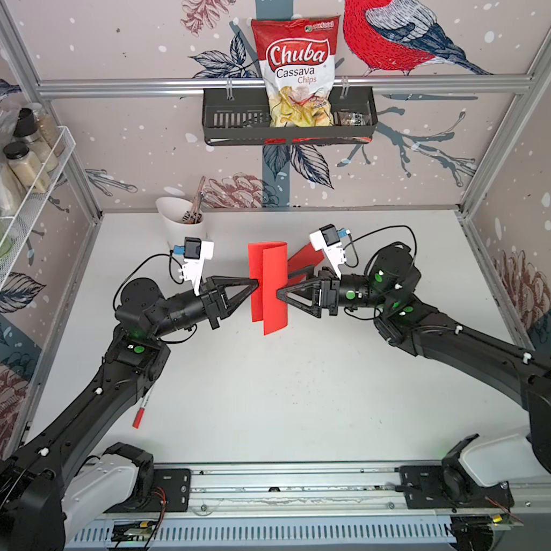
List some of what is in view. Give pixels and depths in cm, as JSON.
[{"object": "wooden utensil in cup", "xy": [190, 217], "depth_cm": 111.1}]
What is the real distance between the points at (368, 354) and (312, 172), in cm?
56.3
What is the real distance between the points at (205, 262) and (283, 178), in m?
0.643
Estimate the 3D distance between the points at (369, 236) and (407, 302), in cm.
12.6
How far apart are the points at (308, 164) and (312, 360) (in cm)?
58.2
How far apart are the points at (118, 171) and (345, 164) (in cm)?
68.6
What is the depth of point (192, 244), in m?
0.634
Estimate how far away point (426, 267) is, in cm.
109.4
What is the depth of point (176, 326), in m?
0.642
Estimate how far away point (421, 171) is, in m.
1.204
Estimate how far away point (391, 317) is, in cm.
64.4
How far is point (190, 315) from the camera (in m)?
0.640
